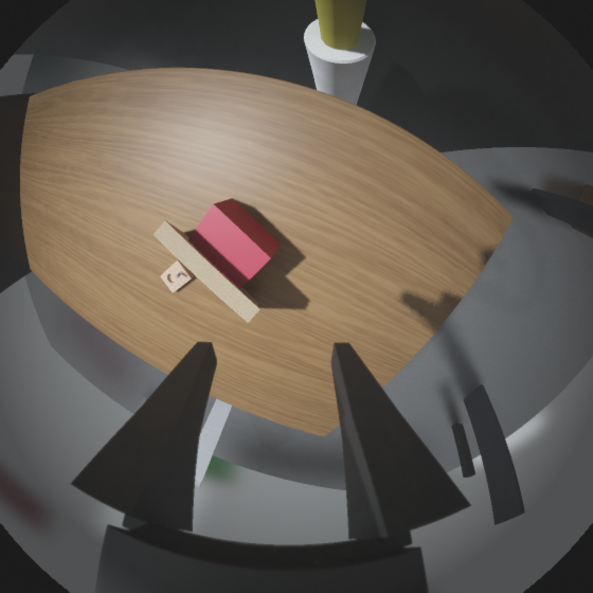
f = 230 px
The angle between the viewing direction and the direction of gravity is 31°.
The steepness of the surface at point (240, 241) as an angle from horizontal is 0°.
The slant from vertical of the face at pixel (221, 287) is 57°.
